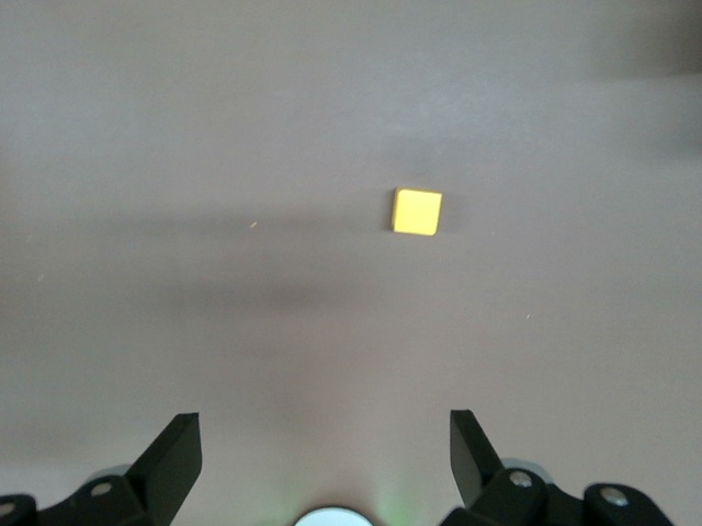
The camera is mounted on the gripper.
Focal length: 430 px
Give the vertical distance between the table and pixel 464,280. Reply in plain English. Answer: Its height is 0 mm.
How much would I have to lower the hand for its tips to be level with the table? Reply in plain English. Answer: The drop is 407 mm.
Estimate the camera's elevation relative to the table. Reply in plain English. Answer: It's 550 mm up.
